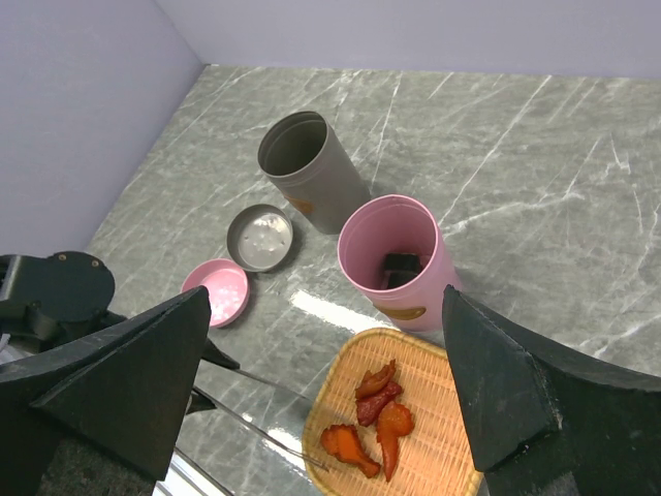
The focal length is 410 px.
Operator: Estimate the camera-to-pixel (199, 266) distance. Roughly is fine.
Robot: Estimated at 26 inches.
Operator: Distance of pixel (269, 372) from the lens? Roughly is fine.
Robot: It's roughly 22 inches from the lens.
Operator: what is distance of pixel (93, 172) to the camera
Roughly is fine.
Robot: It's about 34 inches away.
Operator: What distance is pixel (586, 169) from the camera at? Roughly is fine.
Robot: The depth is 20 inches.
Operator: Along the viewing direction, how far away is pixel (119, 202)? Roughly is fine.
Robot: It's roughly 35 inches from the lens.
